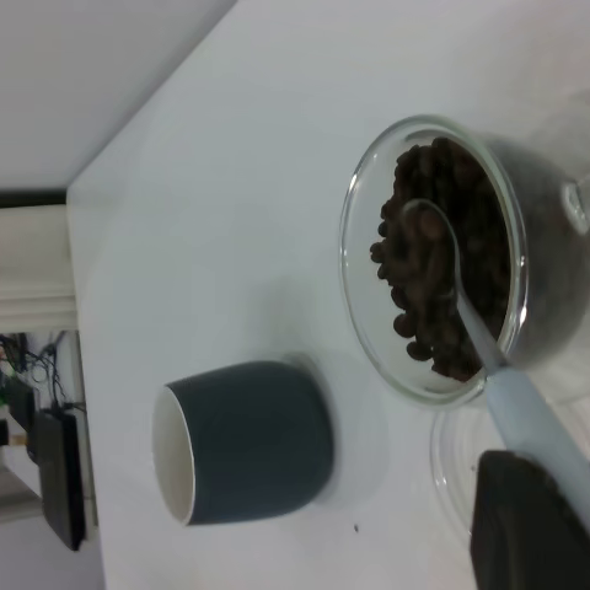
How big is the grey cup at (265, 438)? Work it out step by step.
Actual span ≈ 11.1 cm
Edges: (152, 456), (332, 428)
Span in pixels = sqrt((332 - 152)^2 + (456 - 428)^2) = 182 px
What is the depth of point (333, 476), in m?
0.433
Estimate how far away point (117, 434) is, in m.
0.870
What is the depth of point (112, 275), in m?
0.829
